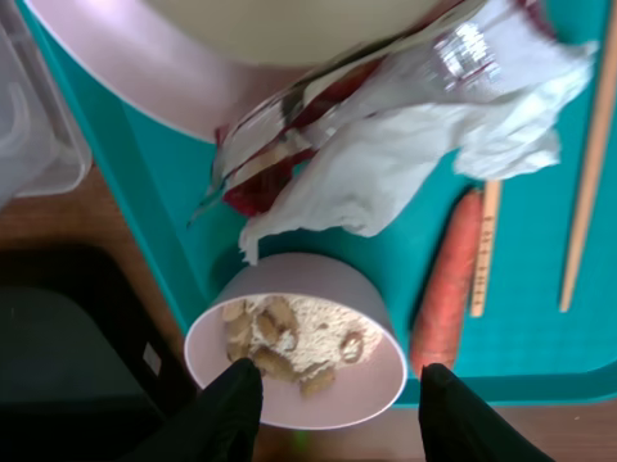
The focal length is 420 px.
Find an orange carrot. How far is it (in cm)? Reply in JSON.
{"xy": [438, 321], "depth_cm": 22.9}
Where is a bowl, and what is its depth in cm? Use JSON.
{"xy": [307, 275], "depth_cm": 20.7}
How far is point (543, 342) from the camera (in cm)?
26.9
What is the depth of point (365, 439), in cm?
36.0
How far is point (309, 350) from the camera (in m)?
0.26
